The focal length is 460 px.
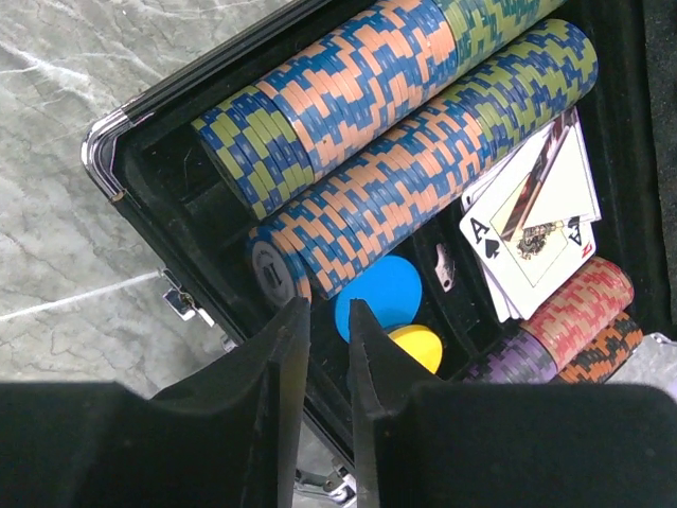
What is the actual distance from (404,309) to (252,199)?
0.118 m

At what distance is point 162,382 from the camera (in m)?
0.202

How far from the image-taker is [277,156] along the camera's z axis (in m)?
0.143

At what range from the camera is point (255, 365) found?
90mm

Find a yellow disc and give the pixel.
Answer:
[416,344]

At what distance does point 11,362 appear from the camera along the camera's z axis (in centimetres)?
17.1

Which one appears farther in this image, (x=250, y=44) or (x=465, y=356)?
(x=465, y=356)

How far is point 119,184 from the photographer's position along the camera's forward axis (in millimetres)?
134

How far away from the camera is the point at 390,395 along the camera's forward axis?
74 millimetres

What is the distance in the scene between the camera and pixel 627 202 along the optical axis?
24.9 centimetres

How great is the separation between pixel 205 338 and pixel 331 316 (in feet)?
0.191

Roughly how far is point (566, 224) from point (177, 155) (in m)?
0.198

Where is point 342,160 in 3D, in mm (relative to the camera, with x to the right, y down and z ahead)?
(1, -33, 165)

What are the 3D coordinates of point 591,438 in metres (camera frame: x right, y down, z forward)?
(0.017, 0.013, 0.031)

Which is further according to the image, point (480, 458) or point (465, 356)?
point (465, 356)

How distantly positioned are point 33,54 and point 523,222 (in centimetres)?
21.0

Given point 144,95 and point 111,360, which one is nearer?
point 144,95

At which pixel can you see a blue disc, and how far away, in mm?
(379,295), 225 mm

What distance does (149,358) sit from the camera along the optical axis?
0.196 meters
